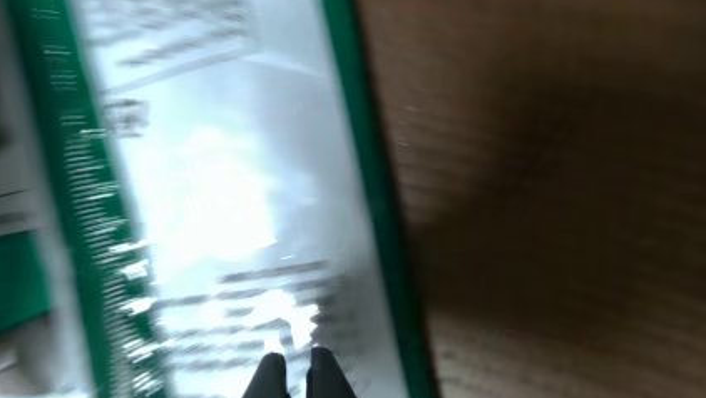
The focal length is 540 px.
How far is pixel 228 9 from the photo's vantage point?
0.358 feet

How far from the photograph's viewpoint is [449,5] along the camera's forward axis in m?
0.11

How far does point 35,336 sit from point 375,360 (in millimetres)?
79

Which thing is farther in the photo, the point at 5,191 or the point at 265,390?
the point at 5,191

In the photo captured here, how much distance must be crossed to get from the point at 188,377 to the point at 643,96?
0.345 ft

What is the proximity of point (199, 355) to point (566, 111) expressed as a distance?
89mm

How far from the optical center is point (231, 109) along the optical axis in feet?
0.36

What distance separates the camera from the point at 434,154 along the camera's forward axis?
110 millimetres

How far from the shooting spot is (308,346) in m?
0.11

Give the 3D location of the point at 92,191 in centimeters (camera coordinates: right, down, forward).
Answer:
(-5.8, -0.2, 11.6)

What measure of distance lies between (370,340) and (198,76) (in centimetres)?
6.5

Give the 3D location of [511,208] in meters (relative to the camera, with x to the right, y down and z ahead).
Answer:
(0.030, 0.002, 0.108)

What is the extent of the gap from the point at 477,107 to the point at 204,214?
59mm

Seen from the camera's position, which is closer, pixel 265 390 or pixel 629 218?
pixel 265 390

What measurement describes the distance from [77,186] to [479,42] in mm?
90

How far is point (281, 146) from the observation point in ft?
0.36

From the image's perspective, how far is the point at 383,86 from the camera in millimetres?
110

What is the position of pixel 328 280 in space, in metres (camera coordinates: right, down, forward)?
(-0.005, 0.017, 0.112)

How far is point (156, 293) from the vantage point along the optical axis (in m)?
0.12

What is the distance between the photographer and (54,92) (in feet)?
0.38

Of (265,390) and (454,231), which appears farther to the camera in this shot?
(454,231)
